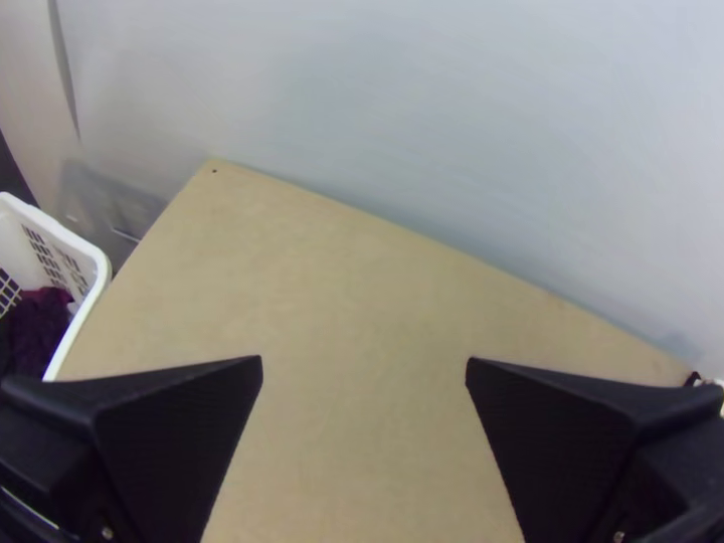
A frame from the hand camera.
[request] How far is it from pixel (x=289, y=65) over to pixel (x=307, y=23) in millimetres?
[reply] 61 millimetres
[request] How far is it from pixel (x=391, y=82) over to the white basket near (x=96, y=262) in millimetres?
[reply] 435 millimetres
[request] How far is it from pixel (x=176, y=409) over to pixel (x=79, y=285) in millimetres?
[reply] 606 millimetres
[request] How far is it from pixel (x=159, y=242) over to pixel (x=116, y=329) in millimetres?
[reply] 127 millimetres
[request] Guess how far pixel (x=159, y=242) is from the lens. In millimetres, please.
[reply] 395 millimetres
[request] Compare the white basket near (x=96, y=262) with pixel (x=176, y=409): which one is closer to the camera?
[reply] pixel (x=176, y=409)
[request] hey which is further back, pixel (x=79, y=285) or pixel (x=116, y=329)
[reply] pixel (x=79, y=285)
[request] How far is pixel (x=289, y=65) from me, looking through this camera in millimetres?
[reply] 353 millimetres
